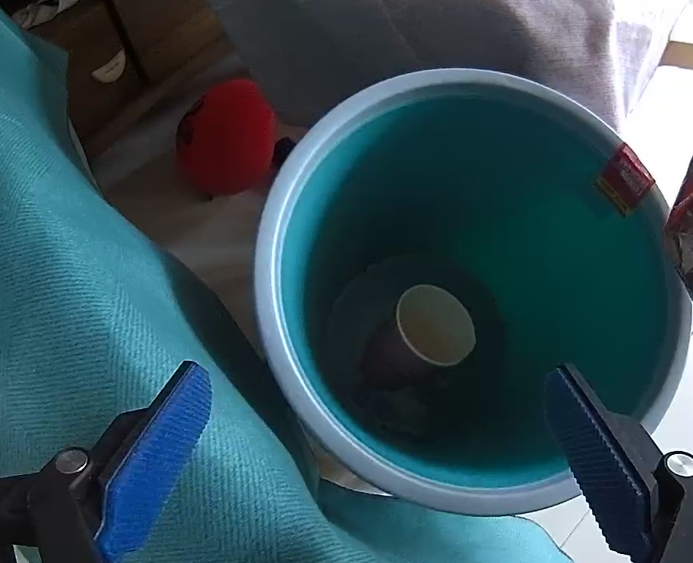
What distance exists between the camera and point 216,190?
0.627 m

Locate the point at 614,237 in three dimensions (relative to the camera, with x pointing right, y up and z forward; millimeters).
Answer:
(173, 27, 260)

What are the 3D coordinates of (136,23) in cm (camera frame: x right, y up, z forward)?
(-24.8, 29.0, 42.8)

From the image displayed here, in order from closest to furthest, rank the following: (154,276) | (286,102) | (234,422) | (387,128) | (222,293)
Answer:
1. (234,422)
2. (154,276)
3. (387,128)
4. (286,102)
5. (222,293)

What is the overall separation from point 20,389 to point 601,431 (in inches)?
6.94

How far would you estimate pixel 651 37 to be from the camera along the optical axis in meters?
0.262

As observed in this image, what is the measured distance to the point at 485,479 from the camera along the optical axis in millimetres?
201

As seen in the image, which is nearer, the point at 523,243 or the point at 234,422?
the point at 234,422

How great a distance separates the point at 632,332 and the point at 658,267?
0.144 feet

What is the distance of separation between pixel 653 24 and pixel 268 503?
1.291 ft

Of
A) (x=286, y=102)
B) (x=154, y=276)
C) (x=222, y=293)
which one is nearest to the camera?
(x=154, y=276)

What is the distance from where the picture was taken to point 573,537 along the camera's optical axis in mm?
541

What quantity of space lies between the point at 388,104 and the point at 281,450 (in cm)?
18.3

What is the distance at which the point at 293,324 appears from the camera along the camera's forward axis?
0.742 ft

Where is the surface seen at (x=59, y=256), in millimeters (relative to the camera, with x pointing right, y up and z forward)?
(-108, 7, 148)

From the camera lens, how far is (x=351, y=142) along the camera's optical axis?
24.4 centimetres

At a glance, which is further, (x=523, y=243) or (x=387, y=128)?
(x=523, y=243)

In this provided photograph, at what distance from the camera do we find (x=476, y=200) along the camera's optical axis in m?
0.354

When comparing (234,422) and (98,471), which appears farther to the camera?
(234,422)

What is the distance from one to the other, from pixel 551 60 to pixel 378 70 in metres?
0.129

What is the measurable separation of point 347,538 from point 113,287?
0.412 feet

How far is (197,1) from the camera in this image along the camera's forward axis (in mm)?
468

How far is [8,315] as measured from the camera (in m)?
0.138
